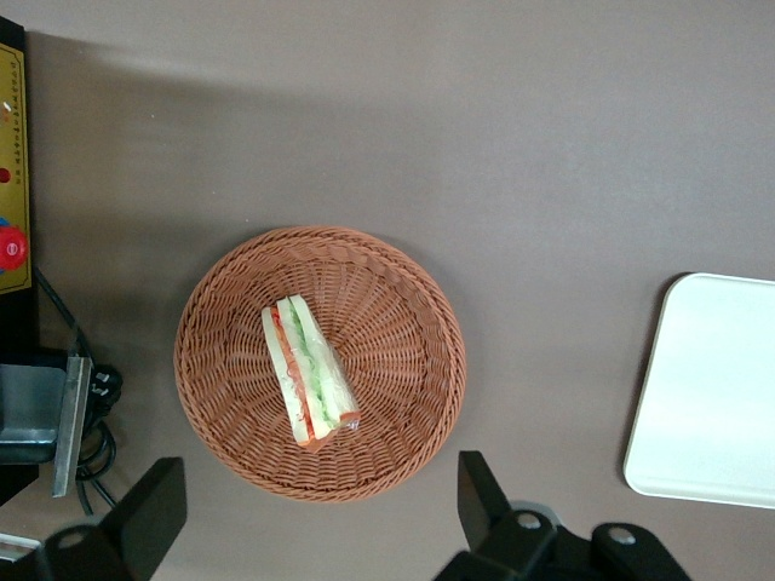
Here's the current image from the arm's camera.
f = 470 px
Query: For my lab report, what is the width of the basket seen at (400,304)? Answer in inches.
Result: Probably around 11.5 inches.
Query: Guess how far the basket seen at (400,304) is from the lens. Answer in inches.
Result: Its depth is about 19.8 inches.
